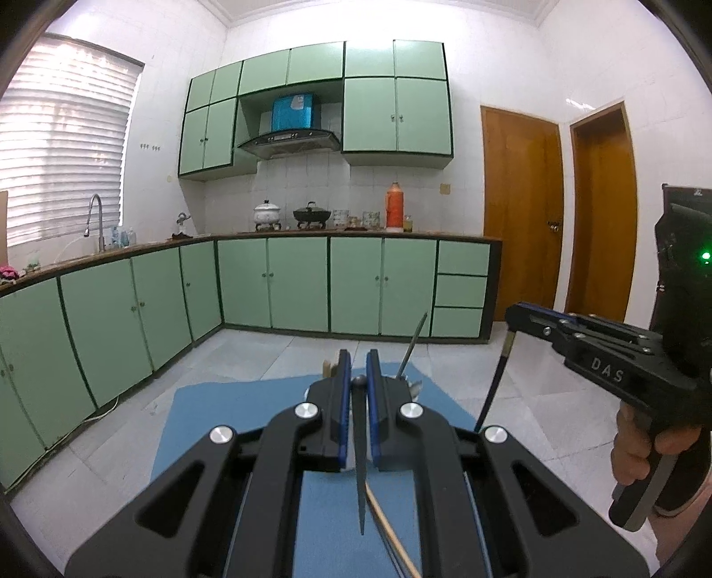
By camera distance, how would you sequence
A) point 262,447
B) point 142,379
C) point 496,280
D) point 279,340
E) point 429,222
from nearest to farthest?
point 262,447
point 142,379
point 496,280
point 279,340
point 429,222

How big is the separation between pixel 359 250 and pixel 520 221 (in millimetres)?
1550

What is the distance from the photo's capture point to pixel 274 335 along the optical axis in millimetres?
2084

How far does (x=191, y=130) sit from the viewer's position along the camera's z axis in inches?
72.03

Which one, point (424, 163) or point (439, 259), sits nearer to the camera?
point (439, 259)

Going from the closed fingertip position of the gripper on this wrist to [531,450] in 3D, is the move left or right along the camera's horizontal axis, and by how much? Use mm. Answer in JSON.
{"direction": "right", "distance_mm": 747}

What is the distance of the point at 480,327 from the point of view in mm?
1856

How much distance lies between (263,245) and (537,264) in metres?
2.44

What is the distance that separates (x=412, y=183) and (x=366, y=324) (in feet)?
4.11

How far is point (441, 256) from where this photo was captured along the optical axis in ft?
5.79

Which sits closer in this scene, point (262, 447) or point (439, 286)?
point (262, 447)

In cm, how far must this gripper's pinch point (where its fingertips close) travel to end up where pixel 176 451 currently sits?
43.0

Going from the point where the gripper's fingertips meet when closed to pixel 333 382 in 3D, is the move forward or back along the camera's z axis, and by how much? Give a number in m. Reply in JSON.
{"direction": "back", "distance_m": 0.032}

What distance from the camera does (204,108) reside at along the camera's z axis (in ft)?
5.78

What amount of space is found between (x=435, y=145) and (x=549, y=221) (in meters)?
1.40

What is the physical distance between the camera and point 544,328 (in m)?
0.15

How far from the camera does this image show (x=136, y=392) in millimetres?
1112

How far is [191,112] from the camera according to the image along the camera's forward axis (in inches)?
70.11

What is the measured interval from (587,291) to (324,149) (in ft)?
9.36

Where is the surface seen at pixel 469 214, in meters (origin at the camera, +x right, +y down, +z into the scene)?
(0.969, -0.674, 2.182)

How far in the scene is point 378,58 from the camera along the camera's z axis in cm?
151.6

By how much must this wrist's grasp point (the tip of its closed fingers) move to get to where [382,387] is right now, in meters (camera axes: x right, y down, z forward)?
(0.009, 0.000, -0.035)

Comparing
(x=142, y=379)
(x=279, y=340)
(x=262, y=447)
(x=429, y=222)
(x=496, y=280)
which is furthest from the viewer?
(x=429, y=222)

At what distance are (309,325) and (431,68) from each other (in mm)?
2200

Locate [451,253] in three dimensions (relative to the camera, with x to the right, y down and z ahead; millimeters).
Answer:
(627, -260, 1752)

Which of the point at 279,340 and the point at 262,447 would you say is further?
the point at 279,340

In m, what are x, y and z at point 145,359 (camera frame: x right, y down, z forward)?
(-1.228, 0.391, 1.201)
